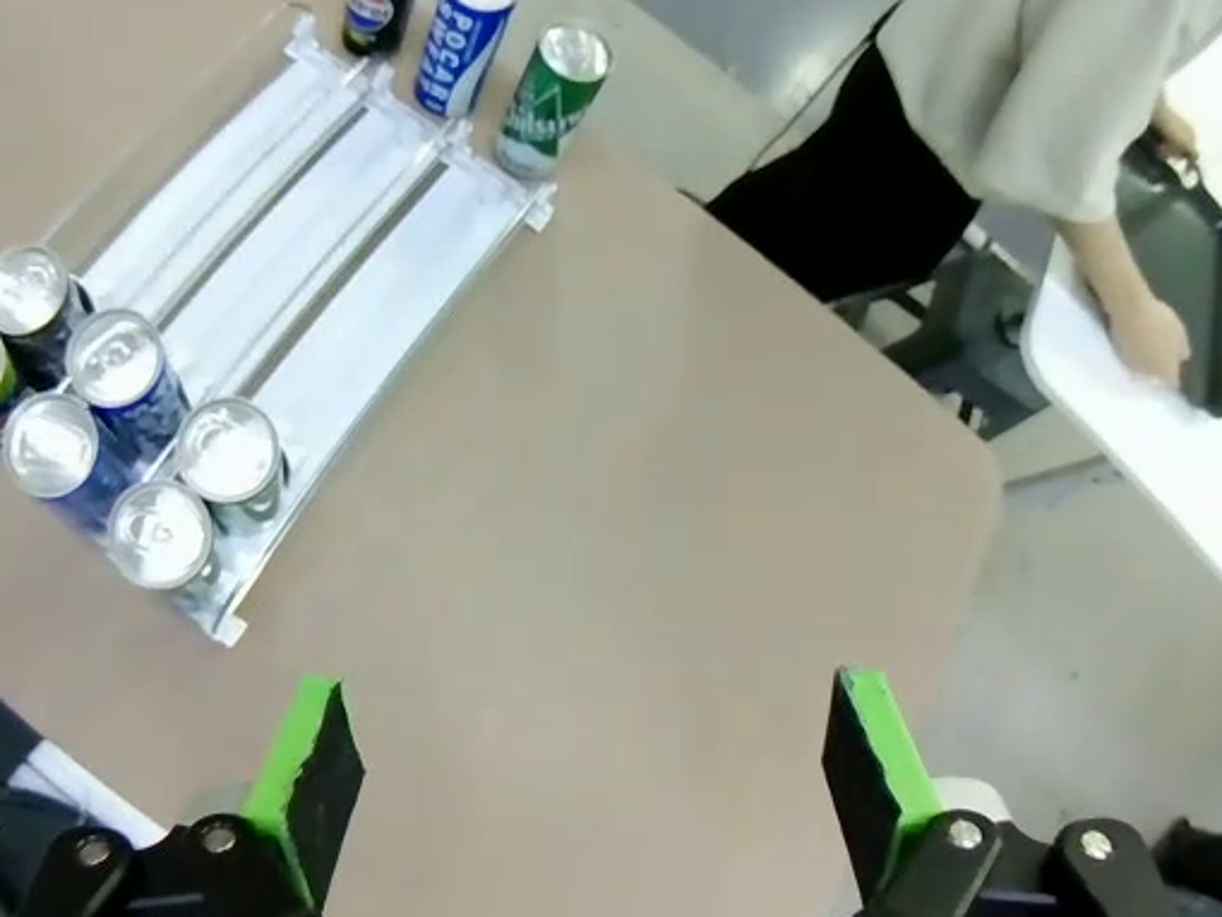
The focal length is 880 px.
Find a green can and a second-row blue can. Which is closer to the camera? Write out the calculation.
Green can: pixel (570, 63), depth ≈ 53.2 cm
Second-row blue can: pixel (121, 370), depth ≈ 38.0 cm
Comparison: 38.0 < 53.2
Answer: second-row blue can
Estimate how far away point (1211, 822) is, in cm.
199.2
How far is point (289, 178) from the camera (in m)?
0.576
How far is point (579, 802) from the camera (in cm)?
54.2
